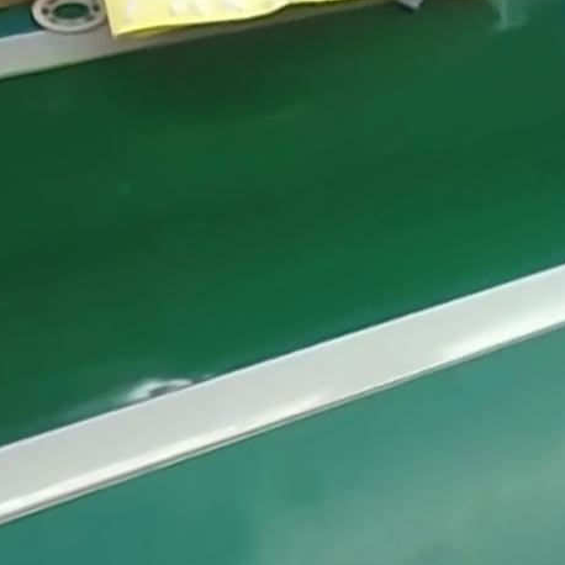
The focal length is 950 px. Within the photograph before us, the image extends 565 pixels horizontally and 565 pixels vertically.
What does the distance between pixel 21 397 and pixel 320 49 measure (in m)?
0.408

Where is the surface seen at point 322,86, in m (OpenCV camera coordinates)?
(0.036, -0.178, 0.855)

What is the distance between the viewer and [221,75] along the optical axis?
2.709 ft

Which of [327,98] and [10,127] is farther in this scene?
[327,98]

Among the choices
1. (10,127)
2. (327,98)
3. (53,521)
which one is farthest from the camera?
(327,98)

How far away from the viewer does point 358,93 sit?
0.866 m

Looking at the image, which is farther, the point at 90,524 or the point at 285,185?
the point at 285,185

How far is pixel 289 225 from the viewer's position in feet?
2.989

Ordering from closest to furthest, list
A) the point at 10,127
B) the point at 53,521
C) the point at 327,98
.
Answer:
the point at 53,521, the point at 10,127, the point at 327,98

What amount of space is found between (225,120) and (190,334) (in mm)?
205

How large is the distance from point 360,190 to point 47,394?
34.7 cm

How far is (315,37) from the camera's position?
2.713 ft

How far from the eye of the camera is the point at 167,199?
0.856 m

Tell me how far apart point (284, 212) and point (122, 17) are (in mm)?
294

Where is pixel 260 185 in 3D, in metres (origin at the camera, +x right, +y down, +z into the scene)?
(-0.020, -0.091, 0.884)

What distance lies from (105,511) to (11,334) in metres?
0.326

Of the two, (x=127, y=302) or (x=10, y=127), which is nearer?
(x=10, y=127)

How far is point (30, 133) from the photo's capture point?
2.593 feet

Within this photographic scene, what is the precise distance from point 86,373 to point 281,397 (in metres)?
0.331

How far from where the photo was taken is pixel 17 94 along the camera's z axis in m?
0.770

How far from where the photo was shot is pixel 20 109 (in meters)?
0.777

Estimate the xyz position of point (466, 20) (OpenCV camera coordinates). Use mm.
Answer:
(170, -242, 864)

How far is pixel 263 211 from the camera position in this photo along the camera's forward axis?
0.894 metres
